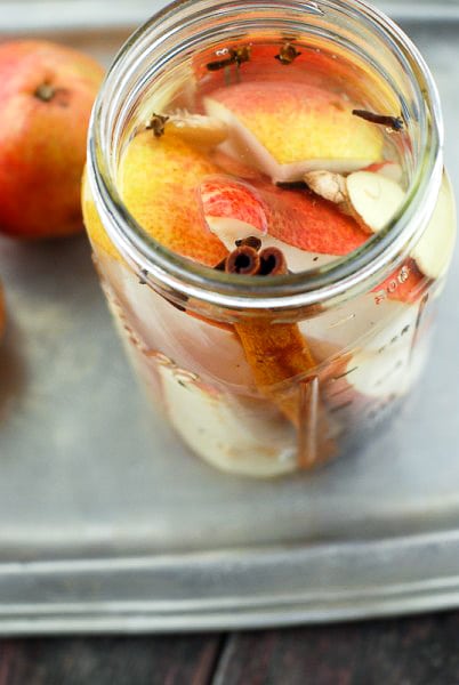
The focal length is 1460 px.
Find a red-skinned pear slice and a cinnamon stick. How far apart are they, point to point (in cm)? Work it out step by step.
Red-skinned pear slice: at (295, 129), depth ≈ 39.2 cm
Cinnamon stick: at (282, 362), depth ≈ 37.4 cm
Gap in the image plane ≈ 6.2 cm
Depth gap = 39.2 − 37.4 = 1.8 cm
Total distance = √(gap in the image plane² + depth gap²) = √(6.2² + 1.8²) = 6.5 cm
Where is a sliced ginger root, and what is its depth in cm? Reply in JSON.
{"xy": [360, 195], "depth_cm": 37.7}
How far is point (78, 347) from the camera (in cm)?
50.0
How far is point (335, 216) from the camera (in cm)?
37.6
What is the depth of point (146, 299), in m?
0.38
